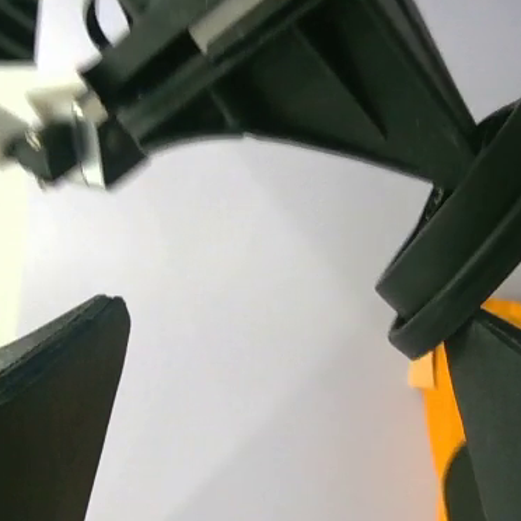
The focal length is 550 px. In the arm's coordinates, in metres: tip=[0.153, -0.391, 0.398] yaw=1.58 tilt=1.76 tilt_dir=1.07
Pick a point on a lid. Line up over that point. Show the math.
Lid: pixel (499, 227)
Going straight down, the gripper lands at: (405, 316)
Gap right in the image ~ -0.008 m (measured parallel to the ground, though from here the point appears right of the landing spot)
Gap up in the image ~ -0.029 m (measured parallel to the ground, though from here the point appears above the landing spot)
Image right, in the arm's axes = (cos(yaw), sin(yaw)) = (cos(1.58), sin(1.58)) = (-0.009, 1.000)
Image up, in the arm's axes = (-sin(yaw), cos(yaw)) = (-1.000, -0.009)
Move = gap right * image right + gap up * image up = -0.008 * (-0.009, 1.000) + (-0.029) * (-1.000, -0.009) = (0.029, -0.008) m
Goal = tip + move = (0.153, -0.391) + (0.029, -0.008) = (0.182, -0.399) m
Distance to move = sqrt(0.029**2 + (-0.008)**2) = 0.030 m
Lined up already (within 0.02 m)? 0.030 >= 0.02, so no
